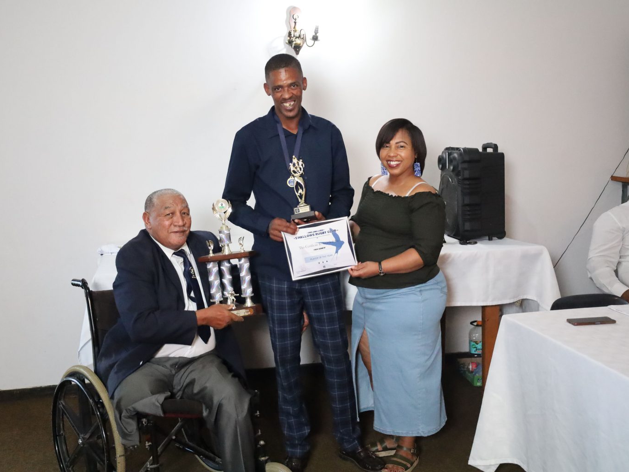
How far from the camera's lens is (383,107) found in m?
3.48

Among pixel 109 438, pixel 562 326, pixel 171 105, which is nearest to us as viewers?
pixel 562 326

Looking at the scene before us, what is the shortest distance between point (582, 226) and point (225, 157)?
8.12 ft

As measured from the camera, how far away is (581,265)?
3.85 meters

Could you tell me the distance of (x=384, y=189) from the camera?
2.37m

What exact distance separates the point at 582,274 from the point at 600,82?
1.32 metres

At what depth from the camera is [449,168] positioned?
3.15 metres

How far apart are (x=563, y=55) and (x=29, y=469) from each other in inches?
156

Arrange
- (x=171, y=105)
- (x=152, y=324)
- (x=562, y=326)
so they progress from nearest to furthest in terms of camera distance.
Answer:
(x=562, y=326), (x=152, y=324), (x=171, y=105)

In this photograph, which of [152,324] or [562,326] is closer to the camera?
[562,326]

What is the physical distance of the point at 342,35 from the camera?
3.38 meters

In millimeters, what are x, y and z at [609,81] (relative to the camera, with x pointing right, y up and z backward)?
(1994, 1044, -3695)

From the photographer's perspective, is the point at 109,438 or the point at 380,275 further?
the point at 109,438

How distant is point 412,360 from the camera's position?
229cm

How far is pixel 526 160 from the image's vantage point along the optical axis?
3.66 m

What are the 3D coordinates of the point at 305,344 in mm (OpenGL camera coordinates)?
(-59, -733, -3671)

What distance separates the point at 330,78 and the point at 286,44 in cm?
34

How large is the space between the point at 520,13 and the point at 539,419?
2824 mm

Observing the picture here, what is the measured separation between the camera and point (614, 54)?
3683 mm

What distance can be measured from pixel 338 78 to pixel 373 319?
1.72 metres

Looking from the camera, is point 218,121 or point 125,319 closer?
point 125,319

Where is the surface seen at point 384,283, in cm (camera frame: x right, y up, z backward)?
(29, -20, -227)

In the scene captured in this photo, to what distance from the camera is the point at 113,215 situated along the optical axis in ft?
11.0
